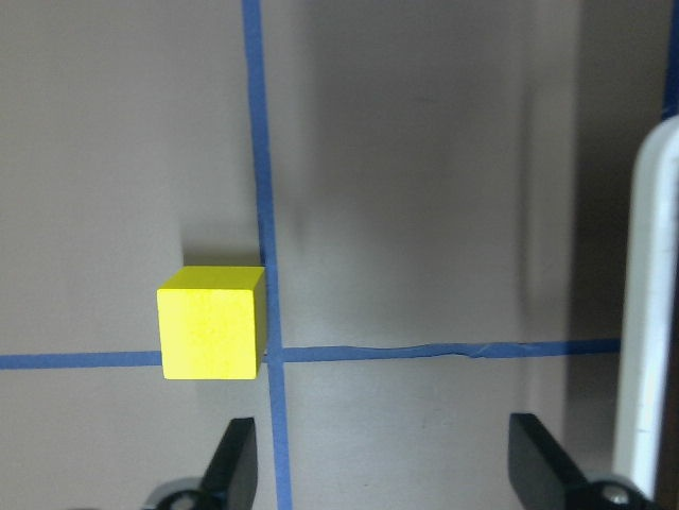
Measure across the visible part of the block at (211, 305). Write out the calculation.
True span: about 6.7 cm
Endpoints: (211, 266), (211, 378)
Span in the image = 378 - 266 = 112 px
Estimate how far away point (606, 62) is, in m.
0.282
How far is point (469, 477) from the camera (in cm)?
34.1
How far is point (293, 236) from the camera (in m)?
0.300
